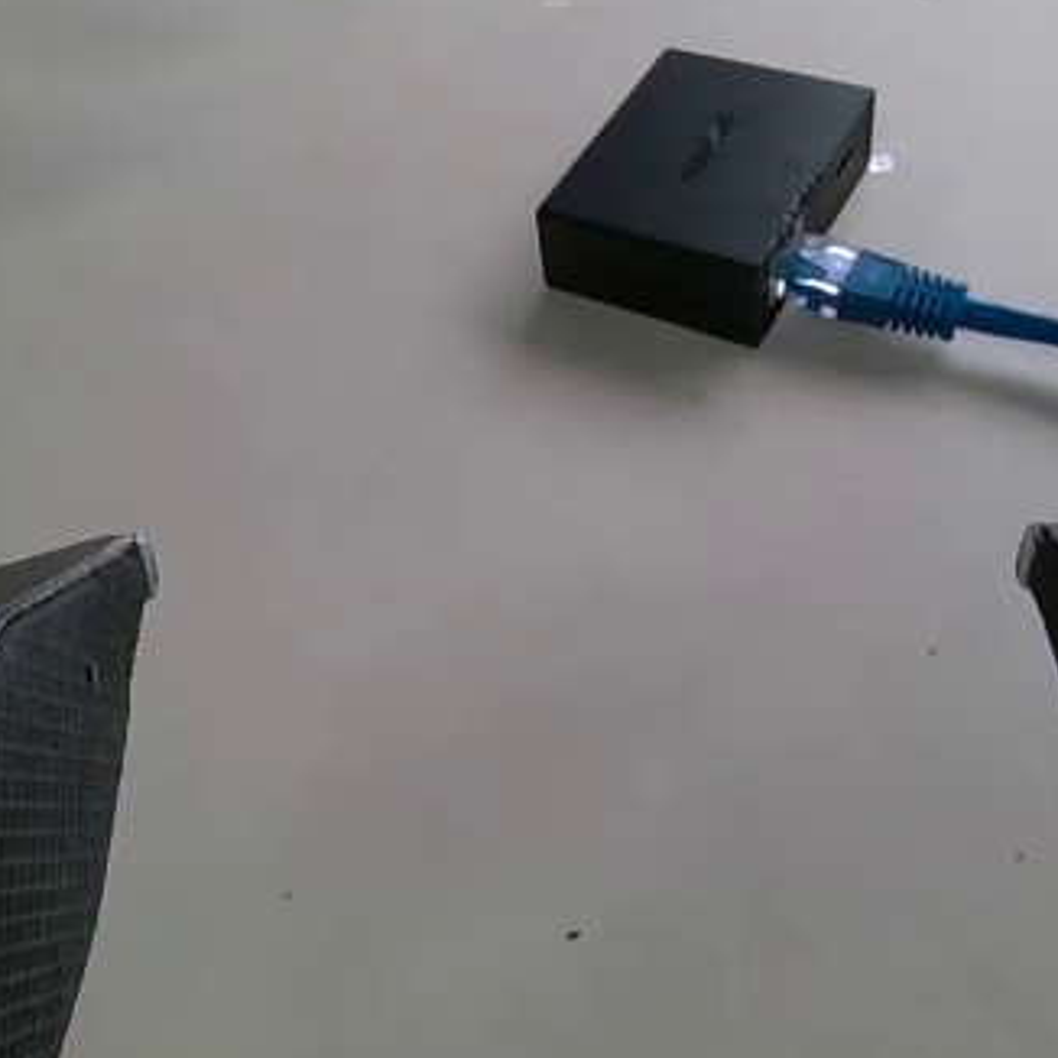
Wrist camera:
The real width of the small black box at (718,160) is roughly 0.047 meters.
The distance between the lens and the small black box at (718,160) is 0.235 meters.
